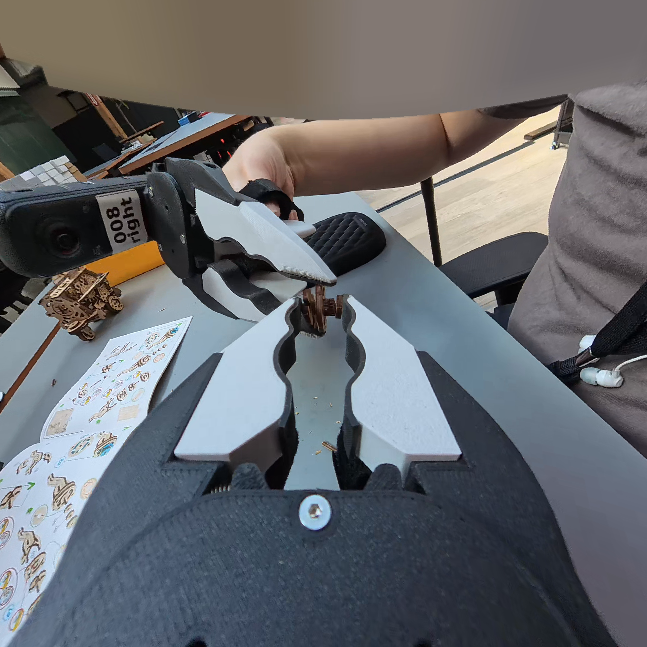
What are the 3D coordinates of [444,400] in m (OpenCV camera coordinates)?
(0.034, 0.022, 0.077)

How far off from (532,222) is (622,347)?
1562 mm

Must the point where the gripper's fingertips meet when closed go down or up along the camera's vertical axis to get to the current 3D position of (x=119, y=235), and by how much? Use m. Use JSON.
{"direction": "up", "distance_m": 0.046}

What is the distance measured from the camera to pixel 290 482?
7.44 inches

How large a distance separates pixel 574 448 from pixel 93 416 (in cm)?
41.2

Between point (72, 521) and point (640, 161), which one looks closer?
point (640, 161)

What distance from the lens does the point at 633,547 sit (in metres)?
0.124

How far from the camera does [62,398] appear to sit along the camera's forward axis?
1.118 feet

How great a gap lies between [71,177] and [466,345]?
384.3cm

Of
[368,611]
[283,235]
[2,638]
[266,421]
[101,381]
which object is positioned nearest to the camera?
[368,611]

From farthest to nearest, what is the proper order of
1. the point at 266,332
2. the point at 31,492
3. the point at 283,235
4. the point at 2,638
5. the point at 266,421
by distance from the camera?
1. the point at 31,492
2. the point at 2,638
3. the point at 283,235
4. the point at 266,332
5. the point at 266,421

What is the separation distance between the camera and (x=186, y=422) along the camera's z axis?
0.234 ft

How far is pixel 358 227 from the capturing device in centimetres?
36.1

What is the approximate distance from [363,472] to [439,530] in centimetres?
14.4

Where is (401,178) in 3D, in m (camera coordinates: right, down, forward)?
(0.092, -0.172, 0.321)

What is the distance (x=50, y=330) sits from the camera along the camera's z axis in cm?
49.1

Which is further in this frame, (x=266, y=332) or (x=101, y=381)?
(x=101, y=381)

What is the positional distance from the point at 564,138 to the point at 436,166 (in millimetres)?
2308

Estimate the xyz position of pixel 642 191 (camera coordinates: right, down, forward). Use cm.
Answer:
(18.3, -7.6, 15.6)

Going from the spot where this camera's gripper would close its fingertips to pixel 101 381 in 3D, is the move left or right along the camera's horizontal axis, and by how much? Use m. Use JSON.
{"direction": "left", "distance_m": 0.265}

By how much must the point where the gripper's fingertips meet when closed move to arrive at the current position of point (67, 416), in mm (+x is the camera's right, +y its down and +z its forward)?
(-282, 117, 147)

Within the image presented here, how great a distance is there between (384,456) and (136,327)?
0.445 meters

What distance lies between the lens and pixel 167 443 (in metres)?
0.066

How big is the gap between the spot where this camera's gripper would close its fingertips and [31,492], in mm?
311

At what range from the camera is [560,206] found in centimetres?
21.2

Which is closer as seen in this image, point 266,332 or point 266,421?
point 266,421

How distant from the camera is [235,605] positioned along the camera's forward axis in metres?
0.040
